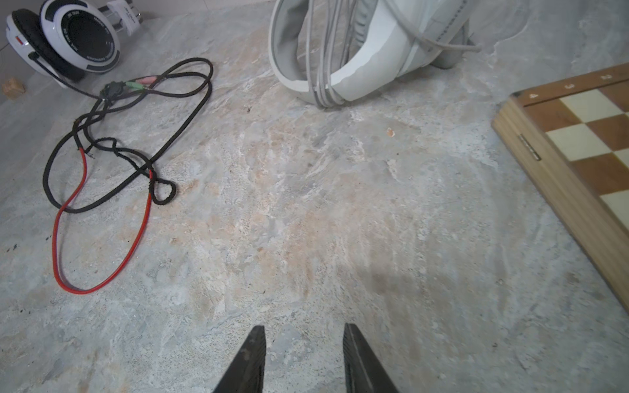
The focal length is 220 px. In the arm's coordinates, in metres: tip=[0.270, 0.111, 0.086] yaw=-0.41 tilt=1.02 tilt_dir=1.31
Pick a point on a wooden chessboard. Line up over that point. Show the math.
Wooden chessboard: pixel (560, 123)
Going straight down, the gripper lands at: (324, 343)
Error right in the picture ≈ 0.182 m
Error up in the picture ≈ 0.127 m
Picture right, in the arm's axes = (cos(yaw), sin(yaw)) = (cos(-0.41), sin(-0.41)) = (0.917, -0.399)
Picture up, in the arm's axes = (-sin(yaw), cos(yaw)) = (0.399, 0.917)
Move = error right × picture right + error up × picture up = 0.182 × (0.917, -0.399) + 0.127 × (0.399, 0.917) = (0.218, 0.044) m
Goal = tip + move = (0.270, 0.111) + (0.218, 0.044) = (0.488, 0.155) m
Distance to move = √(0.218² + 0.044²) = 0.222 m
Lined up before moving (within 0.02 m)? 0.222 ≥ 0.02, so no
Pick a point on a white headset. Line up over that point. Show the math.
White headset: pixel (403, 31)
Going straight down, the gripper lands at: (324, 343)
Error right in the picture ≈ 0.081 m
Error up in the picture ≈ 0.183 m
Picture right, in the arm's axes = (cos(yaw), sin(yaw)) = (cos(-0.41), sin(-0.41)) = (0.917, -0.399)
Picture up, in the arm's axes = (-sin(yaw), cos(yaw)) = (0.399, 0.917)
Move = error right × picture right + error up × picture up = 0.081 × (0.917, -0.399) + 0.183 × (0.399, 0.917) = (0.147, 0.135) m
Goal = tip + move = (0.270, 0.111) + (0.147, 0.135) = (0.417, 0.246) m
Distance to move = √(0.147² + 0.135²) = 0.200 m
Lined up before moving (within 0.02 m)? 0.200 ≥ 0.02, so no
